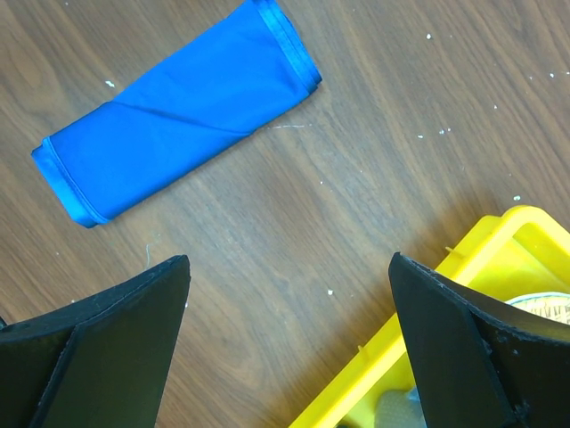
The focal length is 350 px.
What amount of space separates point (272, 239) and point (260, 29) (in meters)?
0.176

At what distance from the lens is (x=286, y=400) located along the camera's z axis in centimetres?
35.7

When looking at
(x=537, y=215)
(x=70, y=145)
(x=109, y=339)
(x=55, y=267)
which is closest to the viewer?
(x=109, y=339)

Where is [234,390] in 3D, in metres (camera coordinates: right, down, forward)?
(-0.059, 0.175, 0.356)

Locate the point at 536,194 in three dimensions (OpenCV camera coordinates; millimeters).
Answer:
(228, -23, 323)

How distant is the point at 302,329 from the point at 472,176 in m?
0.216

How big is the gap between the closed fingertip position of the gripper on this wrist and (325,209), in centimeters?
18.1

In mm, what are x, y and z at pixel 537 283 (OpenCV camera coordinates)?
(237, 61, 334)

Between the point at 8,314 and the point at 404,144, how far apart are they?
1.365 feet

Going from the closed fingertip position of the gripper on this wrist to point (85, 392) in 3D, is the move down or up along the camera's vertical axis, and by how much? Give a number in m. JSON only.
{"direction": "down", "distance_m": 0.020}

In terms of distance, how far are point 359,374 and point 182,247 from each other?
19.4cm

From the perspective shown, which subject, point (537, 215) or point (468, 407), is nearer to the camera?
point (468, 407)

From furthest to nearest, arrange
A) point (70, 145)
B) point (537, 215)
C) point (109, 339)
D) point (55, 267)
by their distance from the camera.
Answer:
point (55, 267), point (70, 145), point (537, 215), point (109, 339)

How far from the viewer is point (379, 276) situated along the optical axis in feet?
1.102

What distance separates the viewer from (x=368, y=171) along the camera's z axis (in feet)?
1.050

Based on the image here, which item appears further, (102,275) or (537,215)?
(102,275)

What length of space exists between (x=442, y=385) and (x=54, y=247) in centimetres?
35.8

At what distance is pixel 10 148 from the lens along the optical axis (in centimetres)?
31.8

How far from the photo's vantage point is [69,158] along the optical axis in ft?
0.970

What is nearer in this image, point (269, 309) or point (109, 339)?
point (109, 339)

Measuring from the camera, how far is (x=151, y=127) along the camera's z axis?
29.5 cm

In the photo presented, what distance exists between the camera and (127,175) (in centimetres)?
30.0

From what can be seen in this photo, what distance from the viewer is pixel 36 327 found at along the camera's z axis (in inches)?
2.83

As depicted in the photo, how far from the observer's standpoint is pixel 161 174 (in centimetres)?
30.3

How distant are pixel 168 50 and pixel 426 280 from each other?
0.296 meters

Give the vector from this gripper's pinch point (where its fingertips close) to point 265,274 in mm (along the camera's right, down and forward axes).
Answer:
(-24, 34, 186)

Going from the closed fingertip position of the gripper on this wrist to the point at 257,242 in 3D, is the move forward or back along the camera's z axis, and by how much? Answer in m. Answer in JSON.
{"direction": "forward", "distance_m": 0.182}
